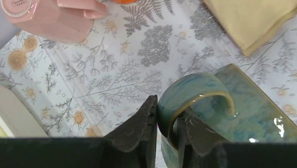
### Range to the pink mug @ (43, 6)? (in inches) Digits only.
11.3

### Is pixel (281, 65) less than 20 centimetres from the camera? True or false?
false

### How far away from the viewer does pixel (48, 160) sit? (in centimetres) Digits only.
3.5

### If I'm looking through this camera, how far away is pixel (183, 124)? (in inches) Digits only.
3.8

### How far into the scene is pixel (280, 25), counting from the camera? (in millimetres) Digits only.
295

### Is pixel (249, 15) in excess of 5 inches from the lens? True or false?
true

